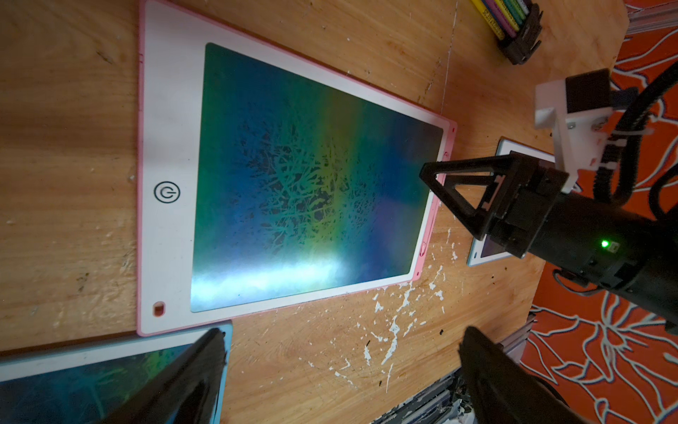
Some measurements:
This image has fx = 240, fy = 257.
Question: Question for the scene: gripper goes 70 millimetres ahead in its facing direction — is the tablet at (288, 211) still beyond it? Write 1 for yes and 0 for no.
Answer: 1

Question: In which direction and by how much should the end effector translate sideways to align with the tablet at (288, 211)? Answer in a sentence.
Answer: The side offset from the fingertips to the tablet at (288, 211) works out to 43 millimetres to the left.

